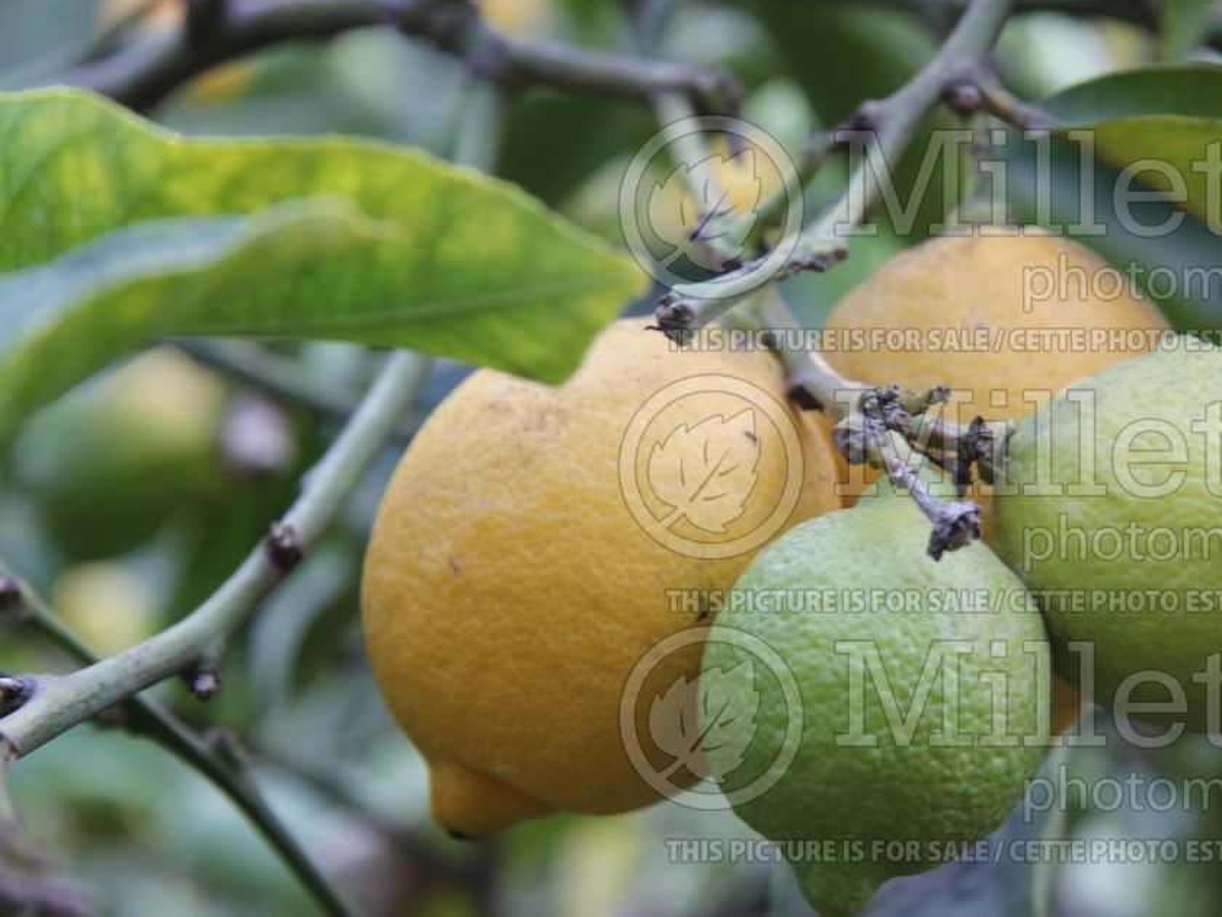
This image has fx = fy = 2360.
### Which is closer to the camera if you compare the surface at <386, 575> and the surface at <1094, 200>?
surface at <386, 575>

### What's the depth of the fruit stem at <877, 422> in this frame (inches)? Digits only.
14.5

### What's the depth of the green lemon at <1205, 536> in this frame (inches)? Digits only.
13.9

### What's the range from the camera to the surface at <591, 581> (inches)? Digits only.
14.7

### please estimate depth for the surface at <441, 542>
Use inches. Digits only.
15.1

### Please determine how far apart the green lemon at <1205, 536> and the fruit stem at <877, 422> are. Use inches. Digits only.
2.1

